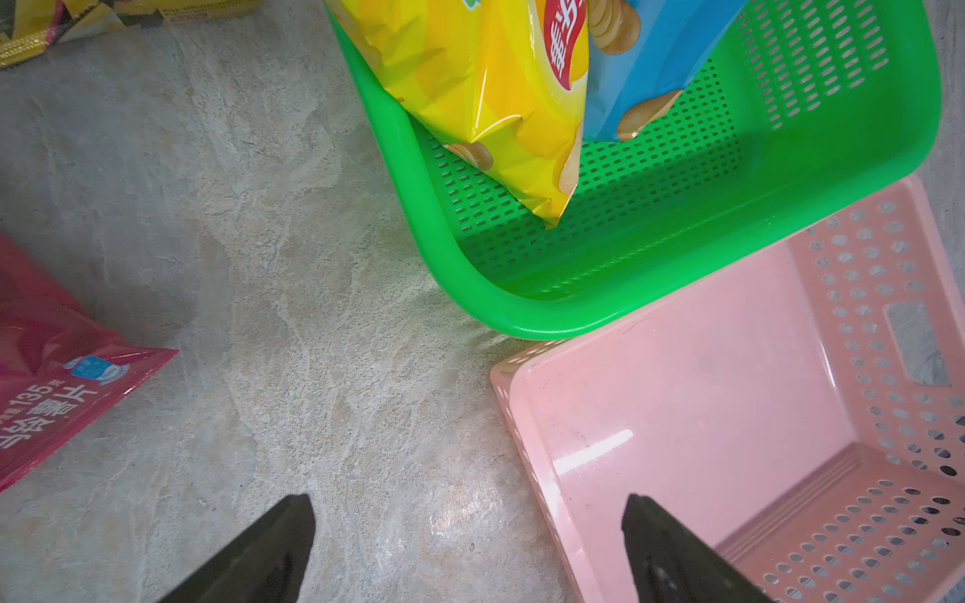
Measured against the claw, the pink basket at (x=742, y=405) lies right.
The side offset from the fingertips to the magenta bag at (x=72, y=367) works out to 174 millimetres left.
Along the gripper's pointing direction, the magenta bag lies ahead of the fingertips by 59 millimetres.
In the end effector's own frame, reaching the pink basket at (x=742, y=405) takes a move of 234 millimetres right, 110 millimetres down and 163 millimetres forward.
